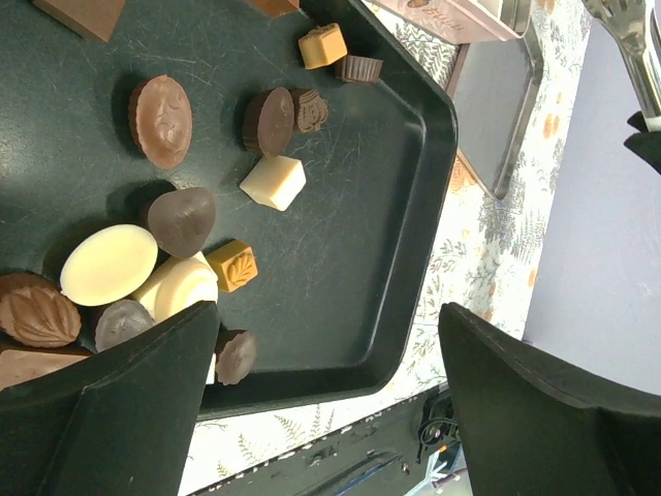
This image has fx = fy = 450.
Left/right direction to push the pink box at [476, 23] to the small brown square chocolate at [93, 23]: left.
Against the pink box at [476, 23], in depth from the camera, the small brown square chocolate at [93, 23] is closer.
